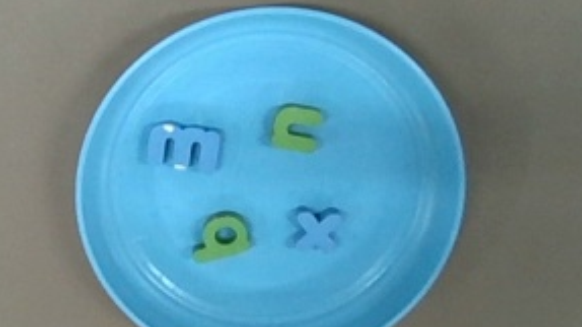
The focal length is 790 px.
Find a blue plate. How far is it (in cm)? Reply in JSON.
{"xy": [274, 167], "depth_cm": 42.2}
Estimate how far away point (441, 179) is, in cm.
40.8
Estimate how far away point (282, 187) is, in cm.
42.6
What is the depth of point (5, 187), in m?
0.432
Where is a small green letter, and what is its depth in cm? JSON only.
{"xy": [224, 228], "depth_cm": 43.3}
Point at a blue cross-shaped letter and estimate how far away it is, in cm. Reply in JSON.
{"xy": [319, 224], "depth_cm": 42.7}
